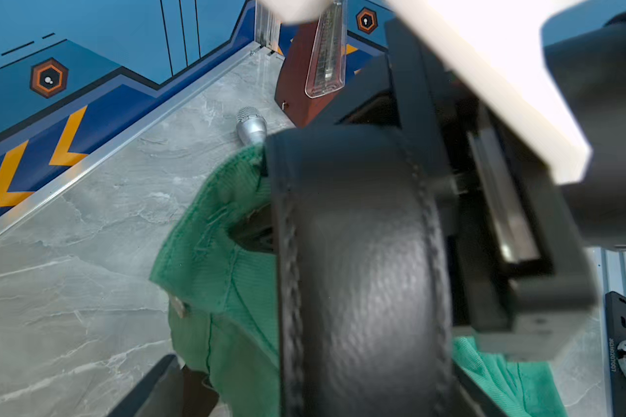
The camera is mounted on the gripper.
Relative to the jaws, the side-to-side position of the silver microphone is 88 mm to the left.
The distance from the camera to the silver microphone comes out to 511 mm.
